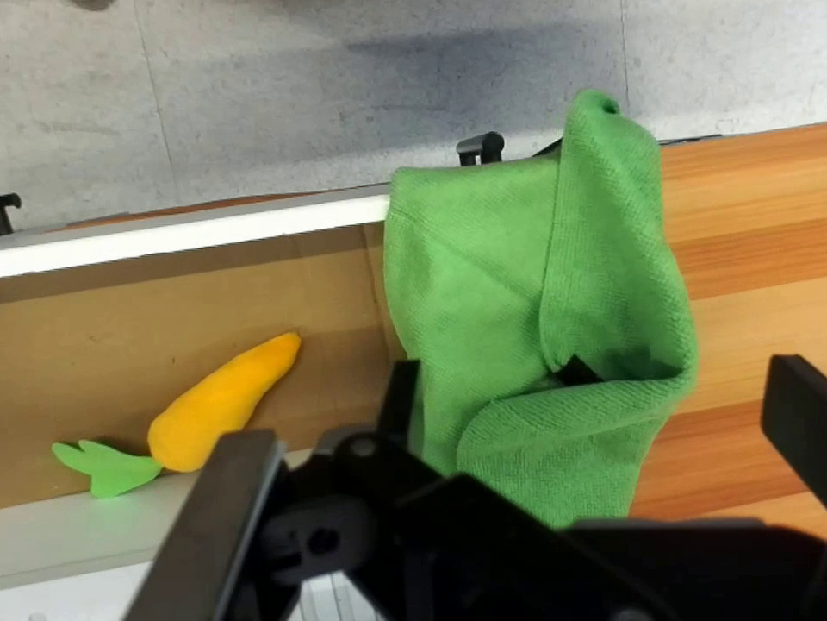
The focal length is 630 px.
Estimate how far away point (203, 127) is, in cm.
79.2
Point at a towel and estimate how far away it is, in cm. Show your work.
Location: (537, 300)
Edge pixels: (399, 338), (685, 290)
Size in the image = √((685 - 399)² + (338 - 290)²) = 290 px
Physical size ≈ 12.1 cm
Distance from the camera = focal length · physical size / size in the image = 630 · 12.1 / 290 = 26.3 cm
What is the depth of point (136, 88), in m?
0.775
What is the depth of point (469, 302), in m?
0.274
